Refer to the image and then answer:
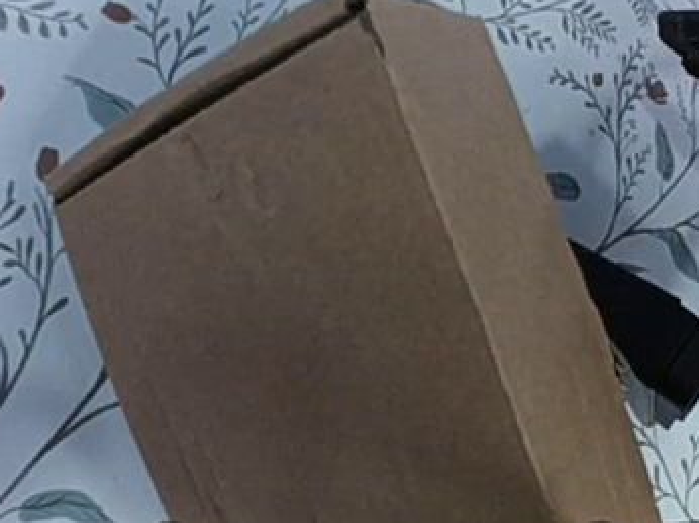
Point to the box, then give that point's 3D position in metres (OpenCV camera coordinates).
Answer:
(348, 340), at (0.000, 0.012, 0.104)

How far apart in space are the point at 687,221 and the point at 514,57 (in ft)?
0.32

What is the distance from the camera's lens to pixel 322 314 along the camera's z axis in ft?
0.35

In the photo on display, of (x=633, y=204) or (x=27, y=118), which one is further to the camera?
(x=633, y=204)

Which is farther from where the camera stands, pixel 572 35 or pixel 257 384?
pixel 572 35

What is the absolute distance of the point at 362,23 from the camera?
91mm

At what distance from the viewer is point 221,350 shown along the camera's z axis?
12.0 centimetres

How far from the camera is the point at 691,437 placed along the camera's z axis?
0.24 metres

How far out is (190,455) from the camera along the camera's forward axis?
13.3 cm

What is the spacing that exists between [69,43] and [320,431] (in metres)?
0.13

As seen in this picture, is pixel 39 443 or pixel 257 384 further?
pixel 39 443

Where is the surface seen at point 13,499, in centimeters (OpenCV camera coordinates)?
(-8.9, 6.4, 16.1)

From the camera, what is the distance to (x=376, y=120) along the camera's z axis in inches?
3.67

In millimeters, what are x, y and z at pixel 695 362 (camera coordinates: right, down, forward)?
(80, 25, 145)

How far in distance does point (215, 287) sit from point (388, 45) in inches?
1.99

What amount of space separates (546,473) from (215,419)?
0.202 feet

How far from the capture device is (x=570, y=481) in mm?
101

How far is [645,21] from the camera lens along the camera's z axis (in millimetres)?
259
